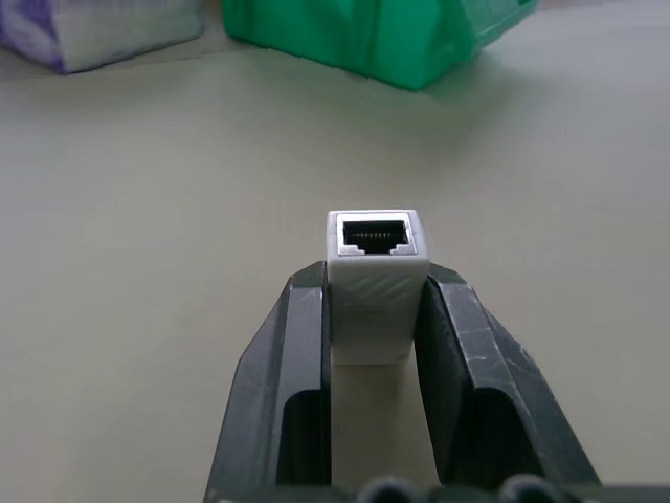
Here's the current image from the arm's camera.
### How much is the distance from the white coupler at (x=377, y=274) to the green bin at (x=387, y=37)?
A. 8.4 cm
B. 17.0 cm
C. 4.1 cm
B

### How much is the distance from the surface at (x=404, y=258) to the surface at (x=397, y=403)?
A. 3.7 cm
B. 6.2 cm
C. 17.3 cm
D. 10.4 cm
A

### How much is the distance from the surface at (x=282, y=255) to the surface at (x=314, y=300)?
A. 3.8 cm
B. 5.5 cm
B

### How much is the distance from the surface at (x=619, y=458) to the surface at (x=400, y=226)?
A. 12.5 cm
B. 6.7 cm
B

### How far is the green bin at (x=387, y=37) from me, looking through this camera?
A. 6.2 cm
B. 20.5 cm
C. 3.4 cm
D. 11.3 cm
B

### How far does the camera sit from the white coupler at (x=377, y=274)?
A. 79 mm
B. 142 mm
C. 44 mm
A

